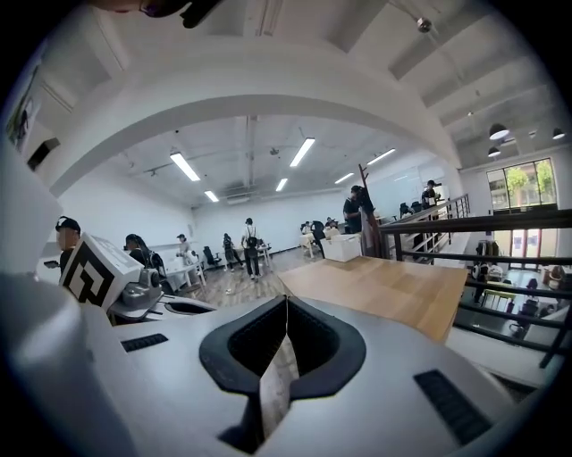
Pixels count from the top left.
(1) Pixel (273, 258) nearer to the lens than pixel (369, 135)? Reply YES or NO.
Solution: NO.
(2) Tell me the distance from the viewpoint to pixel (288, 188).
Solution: In camera coordinates, pixel (288, 188) has a depth of 17.9 ft.
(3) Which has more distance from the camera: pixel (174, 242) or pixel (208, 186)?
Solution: Ranking pixel (208, 186) and pixel (174, 242) by depth, the farther comes out as pixel (208, 186).
